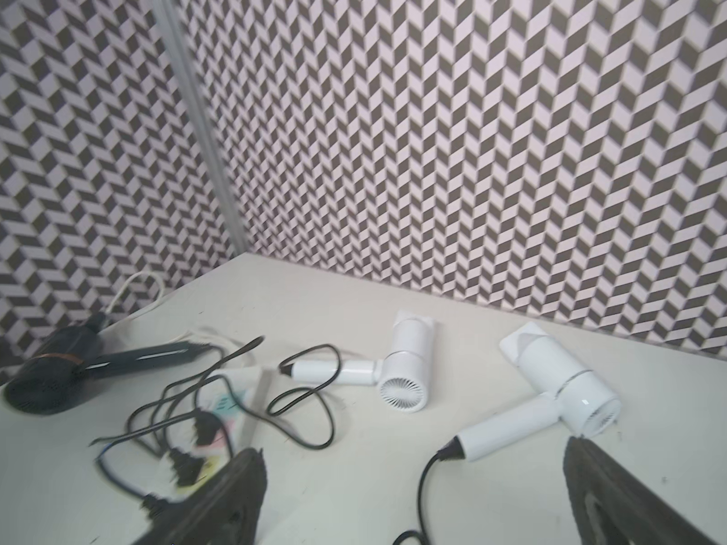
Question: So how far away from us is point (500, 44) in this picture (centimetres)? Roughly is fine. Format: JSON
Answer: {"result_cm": 41}

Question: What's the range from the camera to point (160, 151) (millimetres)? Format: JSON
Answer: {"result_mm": 693}

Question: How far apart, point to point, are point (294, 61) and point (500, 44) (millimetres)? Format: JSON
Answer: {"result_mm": 351}

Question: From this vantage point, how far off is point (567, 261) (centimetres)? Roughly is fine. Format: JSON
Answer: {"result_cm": 48}

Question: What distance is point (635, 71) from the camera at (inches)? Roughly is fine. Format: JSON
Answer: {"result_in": 14}

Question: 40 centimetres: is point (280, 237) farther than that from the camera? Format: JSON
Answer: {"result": true}

